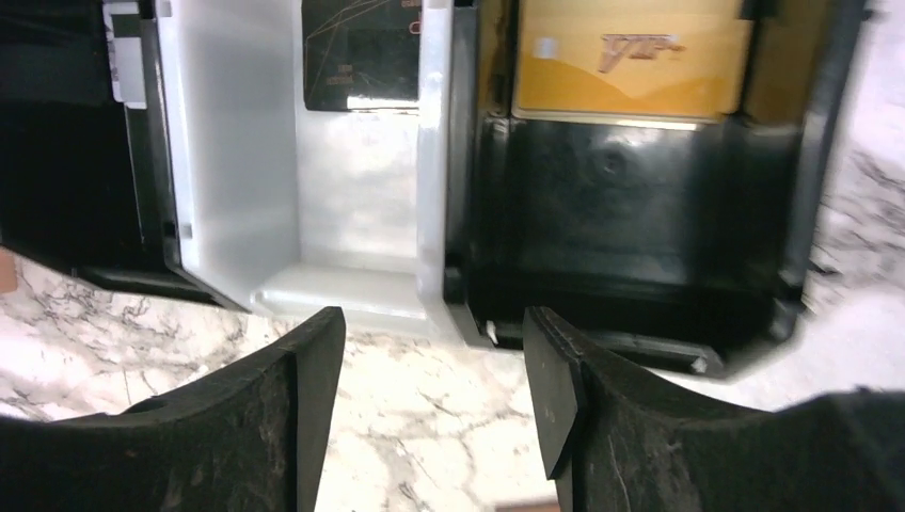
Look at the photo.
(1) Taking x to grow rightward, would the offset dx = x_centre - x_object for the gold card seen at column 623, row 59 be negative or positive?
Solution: negative
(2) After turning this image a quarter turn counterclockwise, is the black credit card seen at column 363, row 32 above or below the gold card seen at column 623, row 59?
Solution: below
